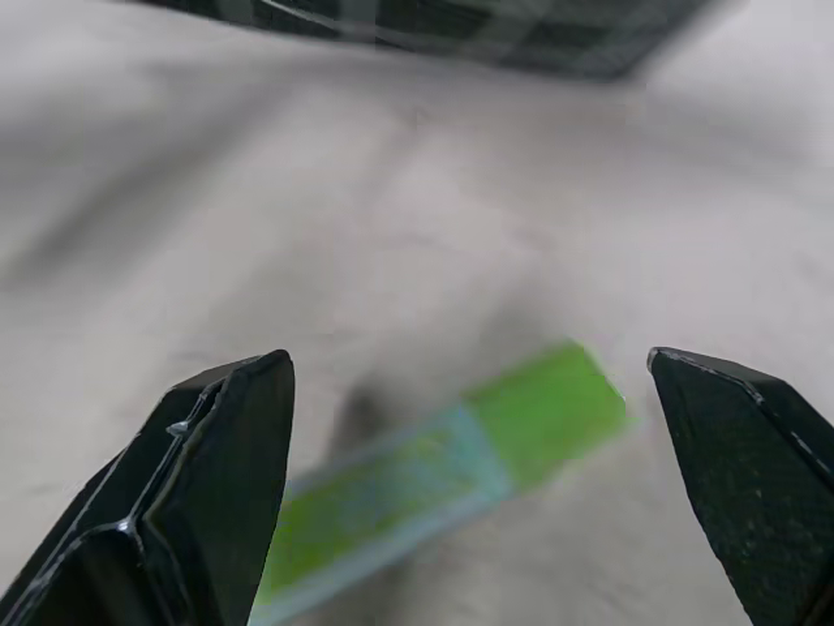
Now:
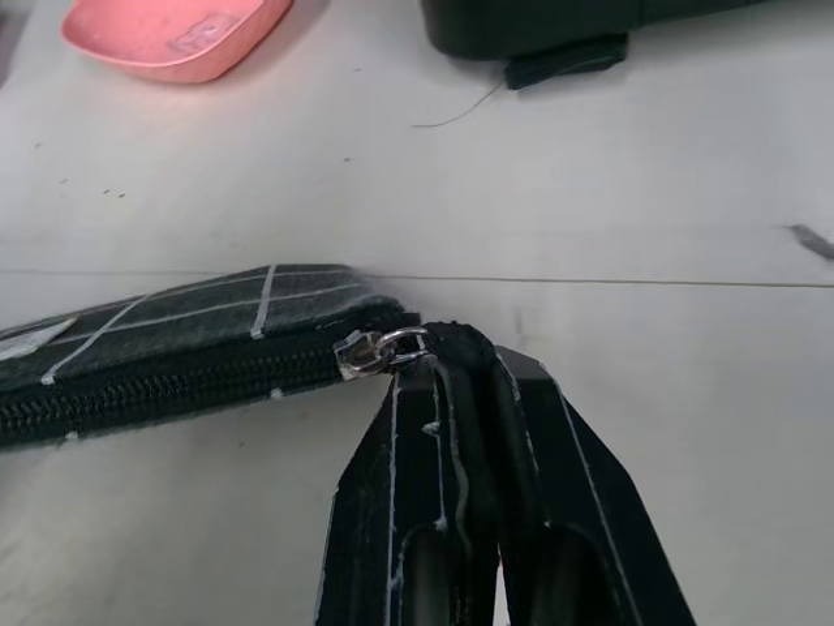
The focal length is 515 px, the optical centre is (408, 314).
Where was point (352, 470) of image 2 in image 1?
on the gripper
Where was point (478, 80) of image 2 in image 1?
out of view
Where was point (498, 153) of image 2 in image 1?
out of view
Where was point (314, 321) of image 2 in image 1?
on the gripper
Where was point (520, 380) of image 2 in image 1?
on the gripper
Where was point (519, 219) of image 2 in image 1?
out of view
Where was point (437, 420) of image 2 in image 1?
on the gripper
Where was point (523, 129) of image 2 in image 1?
out of view
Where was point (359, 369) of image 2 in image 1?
on the gripper
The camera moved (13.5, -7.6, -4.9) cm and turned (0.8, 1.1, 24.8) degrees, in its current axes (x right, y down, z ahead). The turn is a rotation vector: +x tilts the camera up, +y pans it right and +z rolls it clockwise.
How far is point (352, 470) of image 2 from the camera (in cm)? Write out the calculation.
Same point in image 1: it moves with the camera, so can't triangulate
Depth by eye ≈ 6.5 cm
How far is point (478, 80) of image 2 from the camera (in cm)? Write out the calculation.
Same point in image 1: out of view, so can't triangulate
Depth by eye ≈ 27.2 cm
